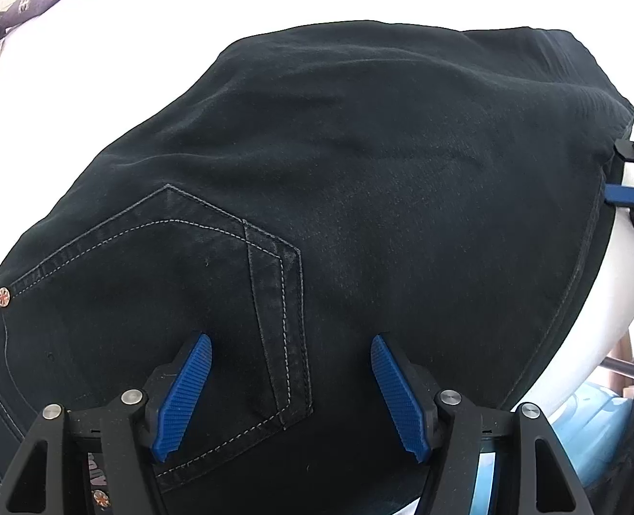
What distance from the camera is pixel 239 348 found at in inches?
4.30

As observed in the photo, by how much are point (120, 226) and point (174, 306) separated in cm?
4.5

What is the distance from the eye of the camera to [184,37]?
169 millimetres

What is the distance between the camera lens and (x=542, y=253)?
0.122 meters

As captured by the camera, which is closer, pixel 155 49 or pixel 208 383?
pixel 208 383

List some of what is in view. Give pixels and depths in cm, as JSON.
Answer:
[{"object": "pants", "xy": [347, 192], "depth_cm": 12.8}]

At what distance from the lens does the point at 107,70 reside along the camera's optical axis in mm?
157

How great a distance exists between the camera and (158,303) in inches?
4.34

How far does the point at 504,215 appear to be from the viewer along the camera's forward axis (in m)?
0.129

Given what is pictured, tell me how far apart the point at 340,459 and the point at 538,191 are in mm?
171

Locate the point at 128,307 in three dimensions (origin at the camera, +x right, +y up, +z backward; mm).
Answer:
(-80, -21, -107)

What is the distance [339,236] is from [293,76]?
9.3 centimetres

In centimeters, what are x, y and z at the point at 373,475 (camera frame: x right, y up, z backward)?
(2.6, -9.1, -9.9)

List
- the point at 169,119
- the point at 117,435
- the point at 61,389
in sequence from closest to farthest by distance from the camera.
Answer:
1. the point at 117,435
2. the point at 61,389
3. the point at 169,119

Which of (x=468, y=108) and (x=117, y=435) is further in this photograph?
(x=468, y=108)

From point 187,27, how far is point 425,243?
0.245 meters

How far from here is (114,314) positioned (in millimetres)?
105

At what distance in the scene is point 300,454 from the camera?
0.333 feet
